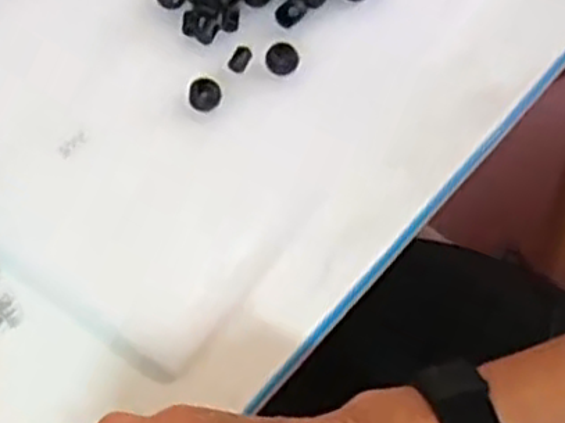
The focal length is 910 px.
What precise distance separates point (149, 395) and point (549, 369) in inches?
7.10

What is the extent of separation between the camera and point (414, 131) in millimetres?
491

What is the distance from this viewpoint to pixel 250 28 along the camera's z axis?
50.9 centimetres

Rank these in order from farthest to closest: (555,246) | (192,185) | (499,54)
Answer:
1. (555,246)
2. (499,54)
3. (192,185)

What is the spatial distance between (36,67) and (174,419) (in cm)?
24.2

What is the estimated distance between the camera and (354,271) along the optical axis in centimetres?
45.5

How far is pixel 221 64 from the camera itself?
498mm

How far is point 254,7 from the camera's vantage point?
1.695 ft

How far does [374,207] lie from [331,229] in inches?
1.02

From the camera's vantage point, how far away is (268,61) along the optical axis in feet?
1.621

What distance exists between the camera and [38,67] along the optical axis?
495 millimetres

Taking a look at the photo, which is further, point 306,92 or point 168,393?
point 306,92

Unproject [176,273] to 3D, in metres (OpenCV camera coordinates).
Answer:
(-0.052, 0.031, 0.444)

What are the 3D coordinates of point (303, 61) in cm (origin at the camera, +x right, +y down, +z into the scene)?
(1.1, -8.1, 49.5)

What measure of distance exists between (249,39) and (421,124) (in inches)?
4.13

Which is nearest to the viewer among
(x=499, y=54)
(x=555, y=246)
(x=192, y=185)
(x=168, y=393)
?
(x=168, y=393)

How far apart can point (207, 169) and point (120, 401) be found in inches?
5.01

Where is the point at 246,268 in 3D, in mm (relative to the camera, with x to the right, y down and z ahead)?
(-18, 28, 448)

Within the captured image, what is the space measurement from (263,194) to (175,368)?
0.102 m

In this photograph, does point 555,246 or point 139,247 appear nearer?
point 139,247

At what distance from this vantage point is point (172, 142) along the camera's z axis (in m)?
0.476

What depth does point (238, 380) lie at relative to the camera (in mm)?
423

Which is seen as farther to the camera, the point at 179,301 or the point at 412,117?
the point at 412,117
